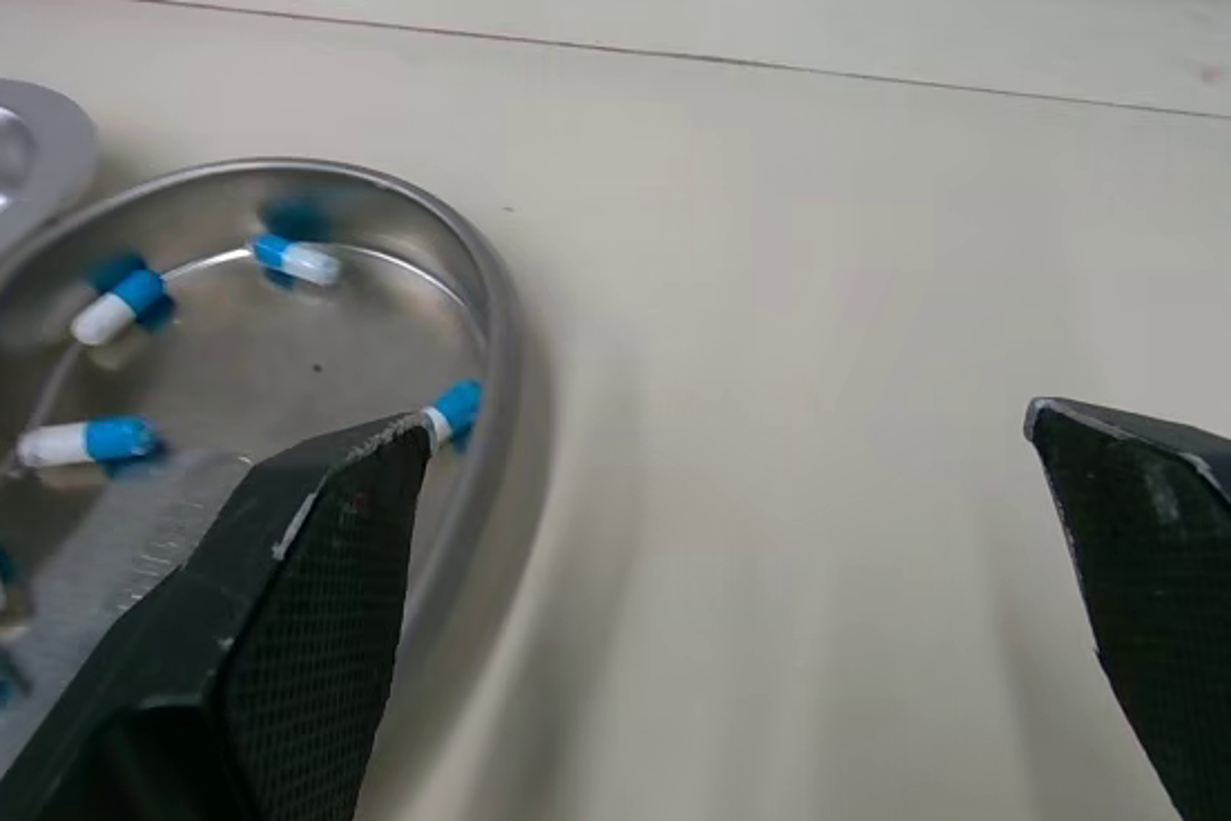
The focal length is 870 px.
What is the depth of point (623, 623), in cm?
13.9
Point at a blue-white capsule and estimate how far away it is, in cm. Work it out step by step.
Pixel: (105, 438)
Edge pixels: (15, 447), (157, 435)
Span in the image = √((157 − 15)² + (447 − 435)²) = 143 px
Real span ≈ 2.7 cm
Distance = focal length × real span / span in the image = 870 × 2.7 / 143 = 16.4 cm
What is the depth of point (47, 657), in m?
0.142
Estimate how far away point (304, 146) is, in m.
0.234
